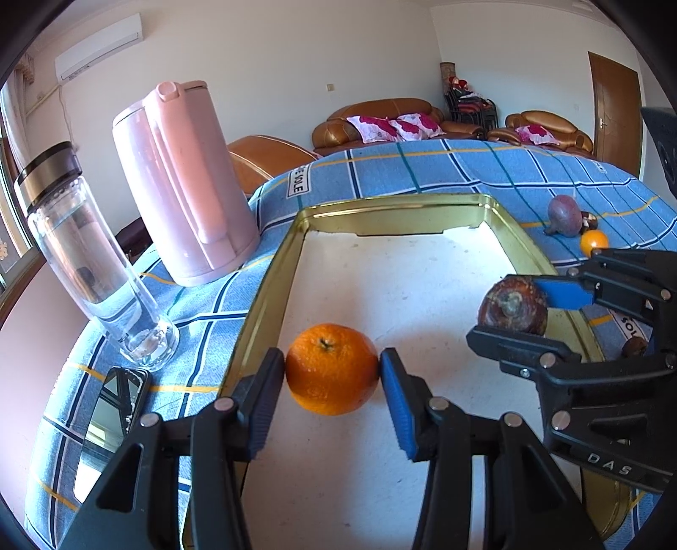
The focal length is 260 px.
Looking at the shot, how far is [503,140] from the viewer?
89.82 inches

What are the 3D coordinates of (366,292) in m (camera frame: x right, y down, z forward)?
(0.029, 0.002, 0.207)

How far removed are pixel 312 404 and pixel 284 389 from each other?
5.3cm

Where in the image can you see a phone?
[110, 419]

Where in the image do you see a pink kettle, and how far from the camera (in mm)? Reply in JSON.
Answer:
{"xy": [186, 182], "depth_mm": 174}

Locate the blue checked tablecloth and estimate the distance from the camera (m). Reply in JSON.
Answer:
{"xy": [487, 169], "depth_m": 0.301}

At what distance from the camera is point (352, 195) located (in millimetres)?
320

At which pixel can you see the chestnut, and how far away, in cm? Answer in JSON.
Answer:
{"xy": [513, 303], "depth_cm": 10.6}

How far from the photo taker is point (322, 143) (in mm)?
2268

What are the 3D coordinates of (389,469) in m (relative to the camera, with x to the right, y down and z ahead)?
(0.030, 0.092, 0.107)

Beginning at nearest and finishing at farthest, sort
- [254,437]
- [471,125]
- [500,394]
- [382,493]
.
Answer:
[254,437], [382,493], [500,394], [471,125]

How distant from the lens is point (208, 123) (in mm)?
210

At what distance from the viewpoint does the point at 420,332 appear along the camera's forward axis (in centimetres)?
16.9

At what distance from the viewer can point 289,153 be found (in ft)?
3.57

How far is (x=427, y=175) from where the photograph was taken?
308 mm

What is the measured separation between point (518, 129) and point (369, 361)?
3.80 metres

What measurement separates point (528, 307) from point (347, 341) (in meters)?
0.09

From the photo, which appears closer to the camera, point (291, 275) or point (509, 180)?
point (291, 275)

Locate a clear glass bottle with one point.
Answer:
(89, 262)

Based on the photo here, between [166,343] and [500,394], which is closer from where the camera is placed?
[500,394]

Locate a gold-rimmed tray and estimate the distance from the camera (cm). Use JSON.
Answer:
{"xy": [271, 279], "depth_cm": 18.4}

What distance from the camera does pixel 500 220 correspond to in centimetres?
19.3

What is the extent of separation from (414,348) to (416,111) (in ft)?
11.22
